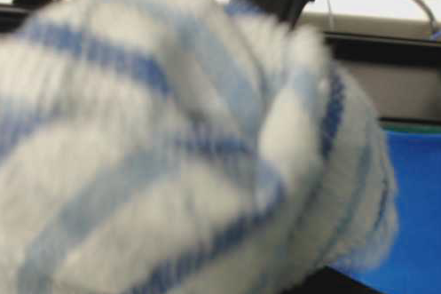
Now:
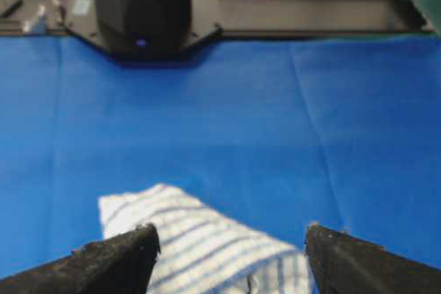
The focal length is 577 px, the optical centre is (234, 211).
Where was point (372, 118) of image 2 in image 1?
[432, 253]
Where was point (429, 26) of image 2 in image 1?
out of view
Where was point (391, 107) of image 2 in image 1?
out of view
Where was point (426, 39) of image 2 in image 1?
out of view
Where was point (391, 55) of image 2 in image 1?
out of view
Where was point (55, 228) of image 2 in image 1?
out of view
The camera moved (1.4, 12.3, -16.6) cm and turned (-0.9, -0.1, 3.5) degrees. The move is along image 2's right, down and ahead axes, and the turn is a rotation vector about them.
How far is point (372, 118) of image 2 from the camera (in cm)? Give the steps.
Same point in image 1: (432, 253)
Lens distortion: small
Corrected for the turn = (432, 253) rotated by (0.9, 0.1, -3.5) degrees = (435, 232)
Parallax in y = 232 - 118 = 114 px
Pixels from centre = 232 - 211 = 21 px
Depth = (focal length · move down - pixels from centre · move ahead) / parallax = (577 · 12.3 - 21 · (-16.6)) / 114 = (7097.1 - (-348.6)) / 114 = 7445.7 / 114 = 65.3 cm
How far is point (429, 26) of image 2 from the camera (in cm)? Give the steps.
Same point in image 1: out of view, so can't triangulate
Depth ≈ 78.0 cm
